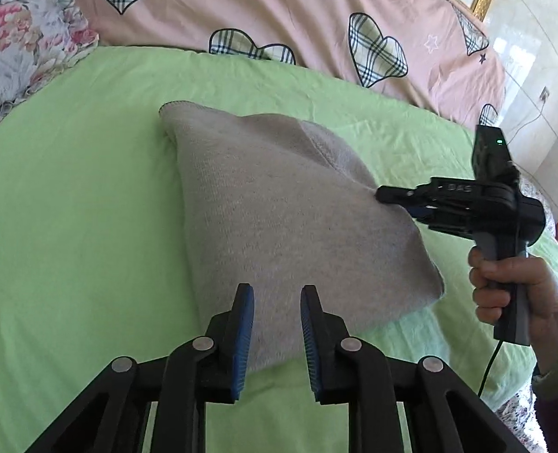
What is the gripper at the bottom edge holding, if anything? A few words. Nothing, its jaws are open
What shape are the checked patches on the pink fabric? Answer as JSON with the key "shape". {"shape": "heart"}
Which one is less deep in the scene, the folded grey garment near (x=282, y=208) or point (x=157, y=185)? The folded grey garment near (x=282, y=208)
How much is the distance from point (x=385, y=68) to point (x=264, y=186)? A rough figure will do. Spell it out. Fifty-nine centimetres
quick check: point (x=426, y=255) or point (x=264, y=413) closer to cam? Point (x=264, y=413)
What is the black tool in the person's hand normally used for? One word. Gripping
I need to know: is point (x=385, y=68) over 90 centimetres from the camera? Nope
